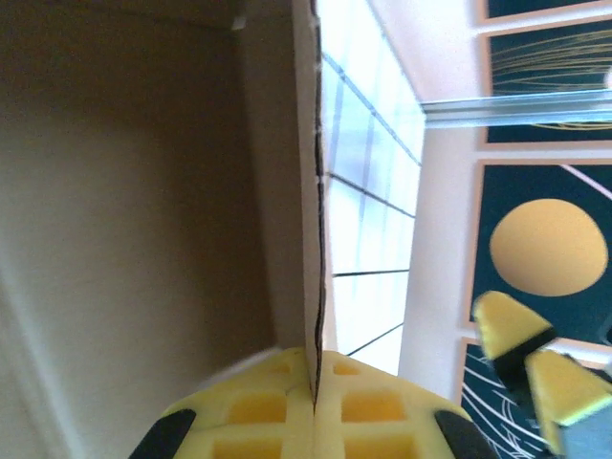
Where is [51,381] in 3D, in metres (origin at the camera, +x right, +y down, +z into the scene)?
(-0.102, 0.060, 0.152)

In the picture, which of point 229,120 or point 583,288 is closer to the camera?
point 229,120

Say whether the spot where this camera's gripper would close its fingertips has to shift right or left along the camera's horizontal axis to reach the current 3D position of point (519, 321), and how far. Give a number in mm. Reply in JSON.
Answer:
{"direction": "right", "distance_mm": 183}

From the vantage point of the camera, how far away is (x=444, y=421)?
0.06 metres

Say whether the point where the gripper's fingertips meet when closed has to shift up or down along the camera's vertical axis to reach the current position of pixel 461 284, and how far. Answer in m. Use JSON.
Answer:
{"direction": "down", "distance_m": 0.067}

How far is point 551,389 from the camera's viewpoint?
0.731 feet

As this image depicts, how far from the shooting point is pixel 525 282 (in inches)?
26.89

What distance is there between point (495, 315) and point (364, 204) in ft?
0.66

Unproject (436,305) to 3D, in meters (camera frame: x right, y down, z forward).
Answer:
(0.259, 0.145, 0.739)

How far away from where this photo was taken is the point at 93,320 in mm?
165

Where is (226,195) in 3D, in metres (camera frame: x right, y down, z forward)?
(-0.047, -0.022, 0.230)

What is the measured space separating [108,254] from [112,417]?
7.8 cm

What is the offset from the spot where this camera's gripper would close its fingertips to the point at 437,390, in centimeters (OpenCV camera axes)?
(25.6, 27.3, 63.3)

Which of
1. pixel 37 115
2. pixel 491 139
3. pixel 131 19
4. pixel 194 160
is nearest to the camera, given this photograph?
pixel 37 115

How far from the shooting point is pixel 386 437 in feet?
0.19

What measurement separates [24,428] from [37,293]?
52 mm

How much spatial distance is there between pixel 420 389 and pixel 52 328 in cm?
14.7

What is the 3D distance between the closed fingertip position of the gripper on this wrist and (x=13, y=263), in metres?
0.12

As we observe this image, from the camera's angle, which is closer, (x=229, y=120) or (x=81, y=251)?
(x=81, y=251)

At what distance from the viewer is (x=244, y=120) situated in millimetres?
236

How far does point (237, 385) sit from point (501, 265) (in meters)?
0.74

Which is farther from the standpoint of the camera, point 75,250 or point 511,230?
point 511,230

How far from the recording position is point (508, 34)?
50.7cm

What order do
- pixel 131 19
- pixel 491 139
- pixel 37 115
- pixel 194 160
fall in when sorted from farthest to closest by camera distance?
pixel 491 139, pixel 194 160, pixel 131 19, pixel 37 115

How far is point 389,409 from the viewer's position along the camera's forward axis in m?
0.07

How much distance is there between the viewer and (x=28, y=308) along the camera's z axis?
142 mm

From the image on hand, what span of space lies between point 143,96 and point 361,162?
0.31 meters
